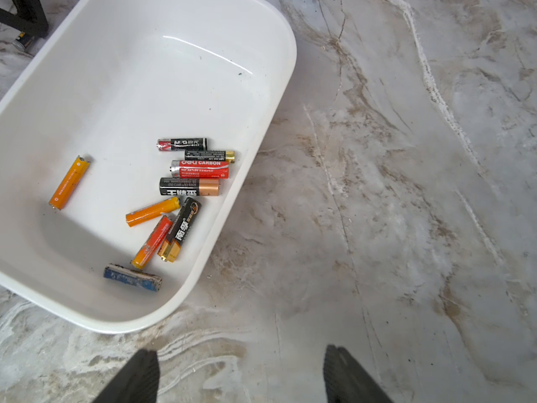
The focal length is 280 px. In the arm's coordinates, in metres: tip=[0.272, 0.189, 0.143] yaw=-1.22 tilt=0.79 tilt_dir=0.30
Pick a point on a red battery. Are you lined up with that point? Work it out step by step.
Red battery: pixel (188, 169)
Going straight down, the gripper lands at: (236, 328)
Error right in the image ≈ -0.042 m
Error up in the image ≈ 0.116 m
Image right, in the arm's axes = (cos(yaw), sin(yaw)) = (cos(-1.22), sin(-1.22)) = (0.344, -0.939)
Image up, in the arm's axes = (-sin(yaw), cos(yaw)) = (0.939, 0.344)
Move = error right * image right + error up * image up = -0.042 * (0.344, -0.939) + 0.116 * (0.939, 0.344) = (0.094, 0.079) m
Target = tip + move = (0.272, 0.189) + (0.094, 0.079) = (0.366, 0.268) m
Distance to move = sqrt(0.094^2 + 0.079^2) = 0.123 m
Lined up (within 0.02 m)? 0.123 >= 0.02, so no
